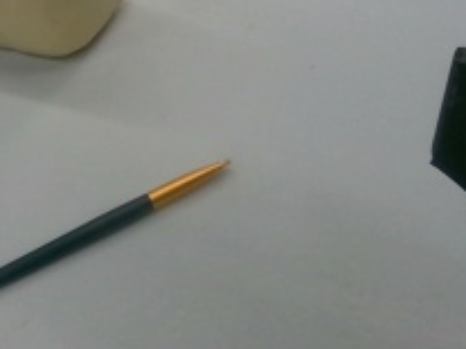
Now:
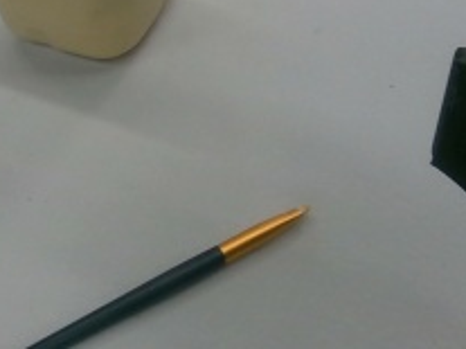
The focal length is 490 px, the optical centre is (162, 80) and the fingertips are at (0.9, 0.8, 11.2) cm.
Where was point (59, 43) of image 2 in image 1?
[20, 45]
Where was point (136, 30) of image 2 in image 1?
[87, 30]
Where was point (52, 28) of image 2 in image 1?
[12, 29]
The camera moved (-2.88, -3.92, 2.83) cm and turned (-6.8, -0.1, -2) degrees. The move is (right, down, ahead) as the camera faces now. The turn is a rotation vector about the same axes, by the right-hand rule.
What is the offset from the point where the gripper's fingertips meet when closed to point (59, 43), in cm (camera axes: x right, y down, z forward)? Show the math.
Same point in image 1: (20, 45)
Lens distortion: small
Corrected for the turn = (20, 45) rotated by (6.8, 0.1, 2) degrees = (21, -19)
Disparity in y = -19 - 43 = -62 px
Pixels from centre = -19 - 80 = -99 px
Depth = (focal length * move down - pixels from centre * move ahead) / disparity = (490 * (-3.92) - (-99) * 2.83) / (-62) = (-1920.8 - (-280.17)) / (-62) = -1640.63 / (-62) = 26.5 cm
Right of the camera = (x - centre x) * depth / focal length = (59 - 162) * 26.5 / 490 = -5.6 cm
Down from the camera = (y - centre y) * depth / focal length = (43 - 80) * 26.5 / 490 = -2.0 cm
From the fingertips = (right, down, depth) - fingertips = (-5.6, -2.0, 26.5) - (0.9, 0.8, 11.2) = (-6.5, -2.8, 15.3) cm
Between the fingers? no
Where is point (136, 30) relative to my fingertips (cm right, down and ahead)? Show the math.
Same point in image 1: (87, 30)
Lens distortion: small
Corrected for the turn = (87, 30) rotated by (6.8, 0.1, 2) degrees = (89, -32)
Disparity in y = -32 - 30 = -62 px
Pixels from centre = -32 - 80 = -112 px
Depth = (focal length * move down - pixels from centre * move ahead) / disparity = (490 * (-3.92) - (-112) * 2.83) / (-62) = (-1920.8 - (-316.96)) / (-62) = -1603.84 / (-62) = 25.9 cm
Right of the camera = (x - centre x) * depth / focal length = (136 - 162) * 25.9 / 490 = -1.4 cm
Down from the camera = (y - centre y) * depth / focal length = (30 - 80) * 25.9 / 490 = -2.6 cm
From the fingertips = (right, down, depth) - fingertips = (-1.4, -2.6, 25.9) - (0.9, 0.8, 11.2) = (-2.3, -3.4, 14.7) cm
Between the fingers? no
